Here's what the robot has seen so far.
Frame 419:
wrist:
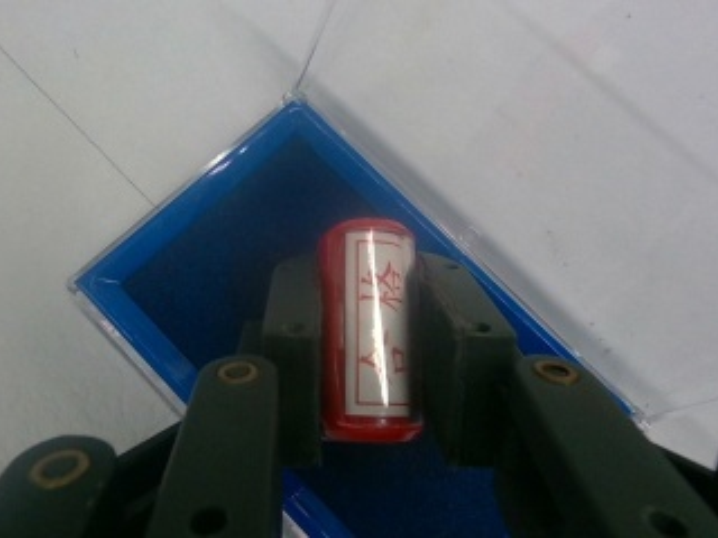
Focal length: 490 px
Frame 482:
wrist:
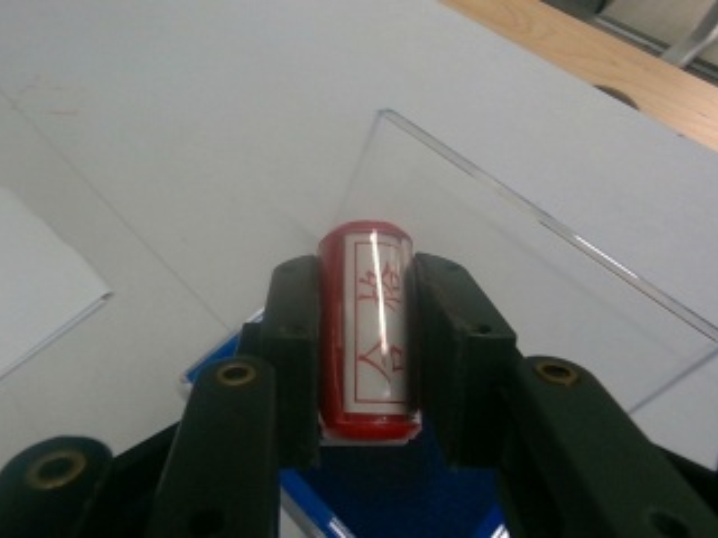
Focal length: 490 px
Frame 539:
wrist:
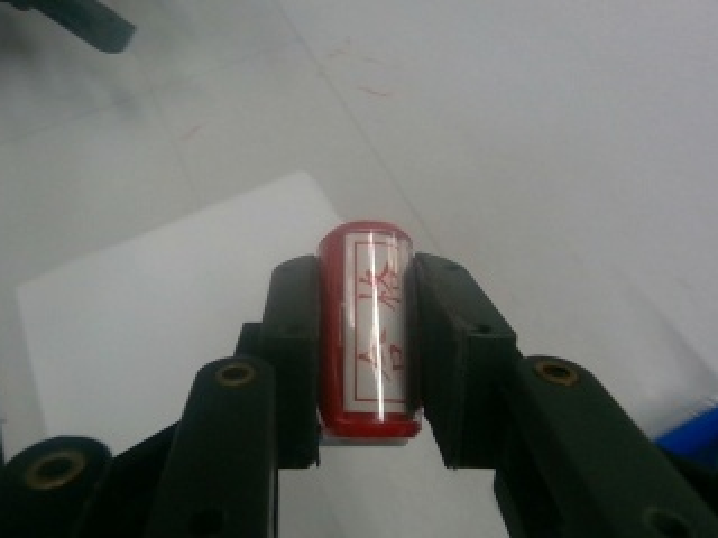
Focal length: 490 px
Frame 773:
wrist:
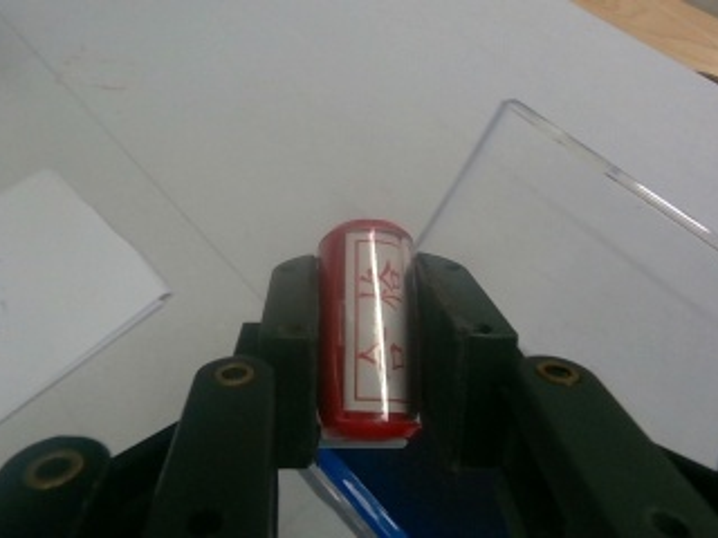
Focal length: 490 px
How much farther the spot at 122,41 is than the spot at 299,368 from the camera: 22.1 centimetres.
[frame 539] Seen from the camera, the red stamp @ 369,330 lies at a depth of 8.9 centimetres.
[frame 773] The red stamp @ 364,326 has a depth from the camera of 9.0 centimetres.
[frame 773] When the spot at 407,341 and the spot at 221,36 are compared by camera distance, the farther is the spot at 221,36.
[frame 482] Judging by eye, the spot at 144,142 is 29.2 centimetres from the camera.
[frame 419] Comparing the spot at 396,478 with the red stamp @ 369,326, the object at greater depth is the spot at 396,478.
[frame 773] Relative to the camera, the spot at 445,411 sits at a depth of 7.9 centimetres.
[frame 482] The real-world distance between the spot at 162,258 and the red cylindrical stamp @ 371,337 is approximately 19.8 centimetres.
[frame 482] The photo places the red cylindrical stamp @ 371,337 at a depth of 8.5 centimetres.
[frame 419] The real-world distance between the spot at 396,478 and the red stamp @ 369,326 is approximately 5.8 centimetres.
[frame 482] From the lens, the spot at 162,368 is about 22.2 centimetres away.
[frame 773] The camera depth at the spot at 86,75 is 28.0 centimetres.
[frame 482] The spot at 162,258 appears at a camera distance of 25.1 centimetres.
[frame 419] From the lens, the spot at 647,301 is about 16.6 centimetres away.
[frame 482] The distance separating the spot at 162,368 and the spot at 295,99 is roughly 19.5 centimetres.
